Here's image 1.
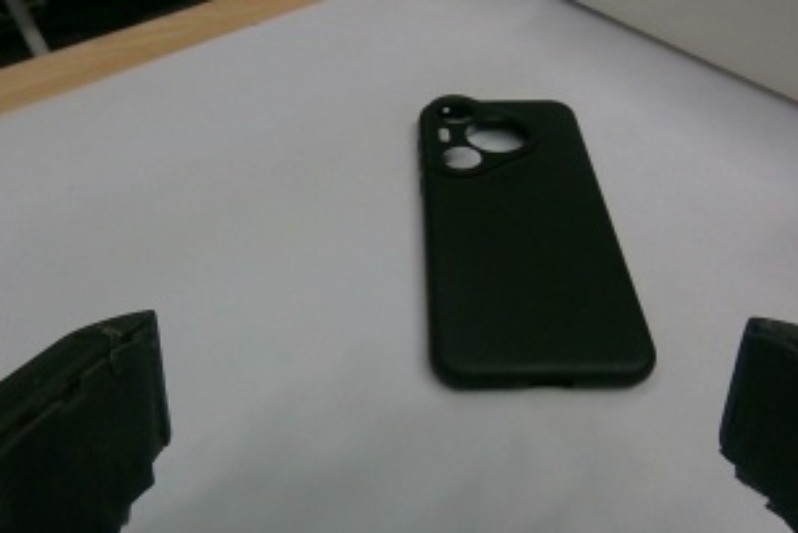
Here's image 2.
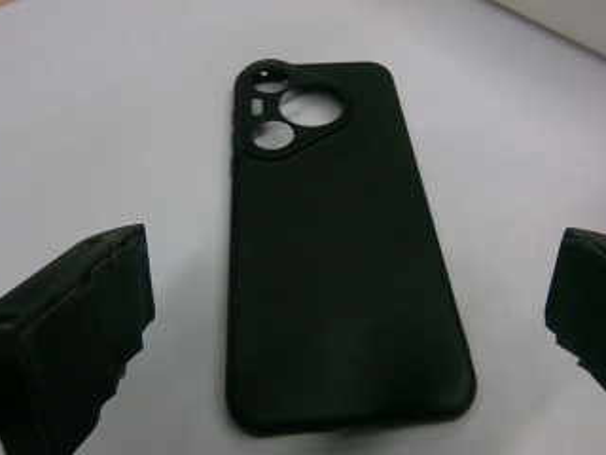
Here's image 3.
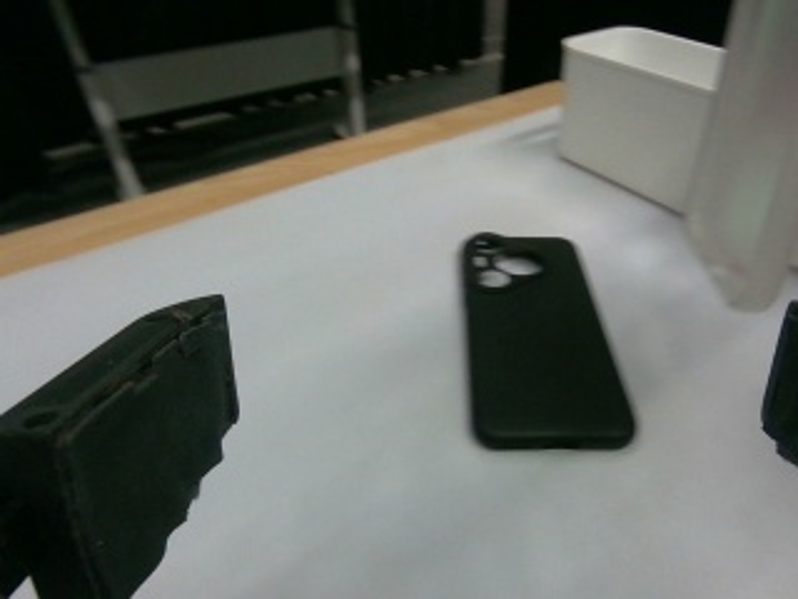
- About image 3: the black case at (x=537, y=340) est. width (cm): 7.5
